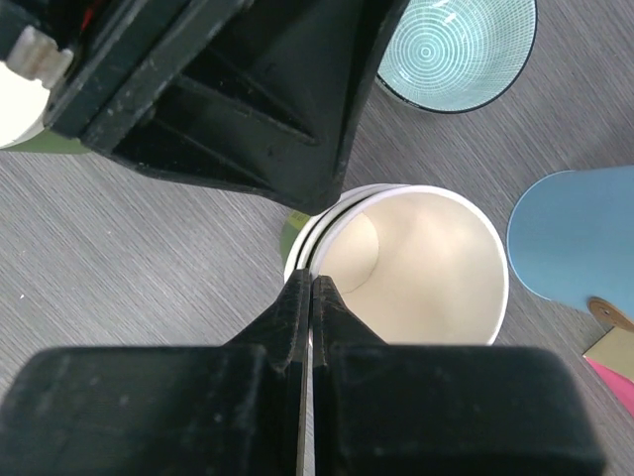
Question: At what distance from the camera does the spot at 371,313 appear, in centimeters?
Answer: 21.8 centimeters.

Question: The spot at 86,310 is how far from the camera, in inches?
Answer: 11.1 inches.

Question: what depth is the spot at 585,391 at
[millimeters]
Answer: 324 millimeters.

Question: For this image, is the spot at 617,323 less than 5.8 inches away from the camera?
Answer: No.

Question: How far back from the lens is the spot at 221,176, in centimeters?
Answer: 9.9 centimeters.

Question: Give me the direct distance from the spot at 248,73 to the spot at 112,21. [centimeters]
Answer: 2.8 centimeters.

